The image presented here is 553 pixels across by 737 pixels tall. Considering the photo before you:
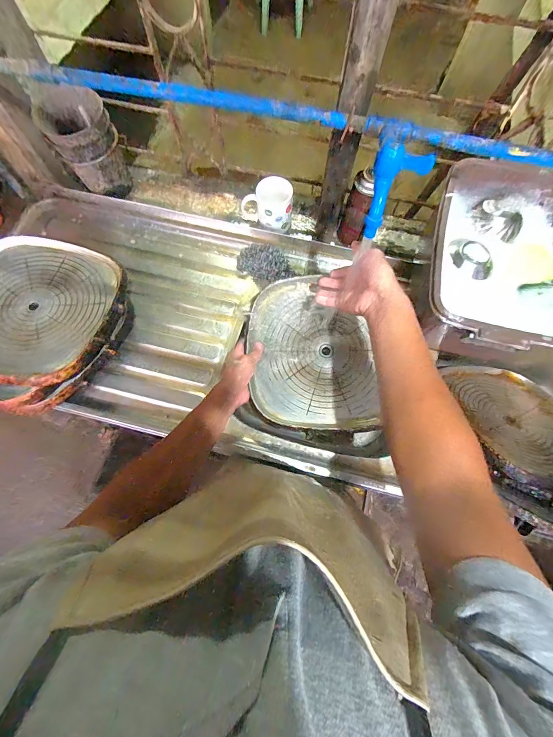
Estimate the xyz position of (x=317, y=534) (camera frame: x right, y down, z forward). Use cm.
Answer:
(3.7, 14.7, 28.1)

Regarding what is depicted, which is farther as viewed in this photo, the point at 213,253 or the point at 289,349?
the point at 213,253

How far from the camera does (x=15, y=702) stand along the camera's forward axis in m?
0.148

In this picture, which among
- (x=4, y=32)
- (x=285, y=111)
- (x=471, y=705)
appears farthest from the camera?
(x=4, y=32)

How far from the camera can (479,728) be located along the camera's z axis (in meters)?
0.156

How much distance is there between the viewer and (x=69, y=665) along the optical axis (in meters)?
0.163

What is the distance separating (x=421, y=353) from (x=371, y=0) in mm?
415

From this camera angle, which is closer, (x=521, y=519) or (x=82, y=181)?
(x=521, y=519)

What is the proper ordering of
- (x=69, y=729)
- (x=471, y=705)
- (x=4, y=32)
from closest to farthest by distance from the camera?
(x=69, y=729) < (x=471, y=705) < (x=4, y=32)

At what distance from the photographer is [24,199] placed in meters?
0.801

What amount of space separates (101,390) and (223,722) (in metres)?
0.596

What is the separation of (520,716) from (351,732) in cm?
9.6

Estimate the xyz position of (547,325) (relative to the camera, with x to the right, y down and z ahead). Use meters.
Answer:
(0.448, -0.071, 0.526)

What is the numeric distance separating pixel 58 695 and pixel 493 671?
23.9 centimetres

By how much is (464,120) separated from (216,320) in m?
0.611

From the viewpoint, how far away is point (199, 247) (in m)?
0.760

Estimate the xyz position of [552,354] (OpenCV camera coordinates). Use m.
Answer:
(0.638, -0.033, 0.737)

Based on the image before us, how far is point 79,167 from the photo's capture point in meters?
0.711

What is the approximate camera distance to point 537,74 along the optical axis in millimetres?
519

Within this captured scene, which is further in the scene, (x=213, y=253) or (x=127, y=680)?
(x=213, y=253)

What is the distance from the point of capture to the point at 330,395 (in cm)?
60.9

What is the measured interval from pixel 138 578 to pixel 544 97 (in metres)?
0.879

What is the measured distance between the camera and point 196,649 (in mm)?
179
